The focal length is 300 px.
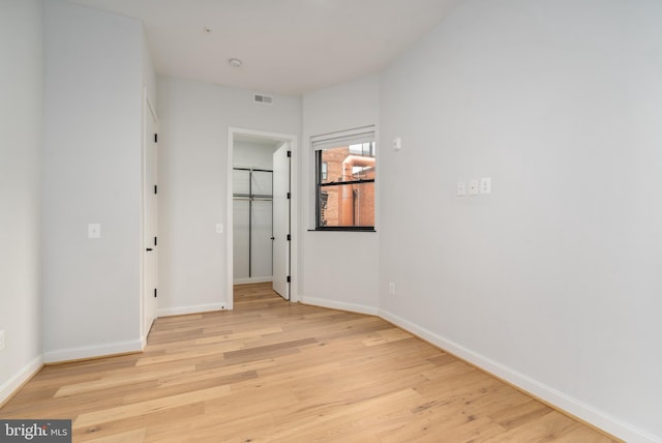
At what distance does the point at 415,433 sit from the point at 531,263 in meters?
1.29

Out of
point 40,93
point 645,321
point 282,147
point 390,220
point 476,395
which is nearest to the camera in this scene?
point 645,321

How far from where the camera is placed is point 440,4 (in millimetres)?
2463

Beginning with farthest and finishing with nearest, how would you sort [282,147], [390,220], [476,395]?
[282,147] > [390,220] > [476,395]

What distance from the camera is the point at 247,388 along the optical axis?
2.04m

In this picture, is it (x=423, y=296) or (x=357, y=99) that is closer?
(x=423, y=296)

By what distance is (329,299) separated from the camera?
3.96 m

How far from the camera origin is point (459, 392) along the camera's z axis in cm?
200

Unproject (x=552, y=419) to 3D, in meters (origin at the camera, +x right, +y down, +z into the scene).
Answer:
(1.29, 1.15, 1.73)

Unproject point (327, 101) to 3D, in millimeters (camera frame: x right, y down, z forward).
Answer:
(-48, -1576, 3936)

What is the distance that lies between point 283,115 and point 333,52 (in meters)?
1.24

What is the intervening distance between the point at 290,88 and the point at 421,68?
1765 mm

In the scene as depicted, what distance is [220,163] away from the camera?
3.82m

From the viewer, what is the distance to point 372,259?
364 cm

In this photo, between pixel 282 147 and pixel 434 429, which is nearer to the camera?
pixel 434 429

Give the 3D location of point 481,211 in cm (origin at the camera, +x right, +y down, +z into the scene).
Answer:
(117, -8, 233)

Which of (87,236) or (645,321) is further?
(87,236)

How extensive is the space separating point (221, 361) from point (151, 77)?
2.96 meters

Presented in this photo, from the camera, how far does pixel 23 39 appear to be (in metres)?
2.08

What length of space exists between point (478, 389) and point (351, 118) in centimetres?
308

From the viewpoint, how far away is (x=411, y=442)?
154 centimetres

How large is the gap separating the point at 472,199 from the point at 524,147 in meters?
0.53

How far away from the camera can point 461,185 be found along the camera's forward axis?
2.50 m
